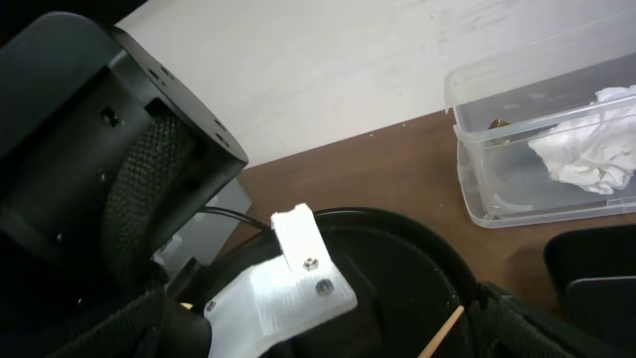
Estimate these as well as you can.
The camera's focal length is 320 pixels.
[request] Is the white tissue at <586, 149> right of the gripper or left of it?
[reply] right
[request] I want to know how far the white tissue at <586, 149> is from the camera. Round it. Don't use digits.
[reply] ten inches
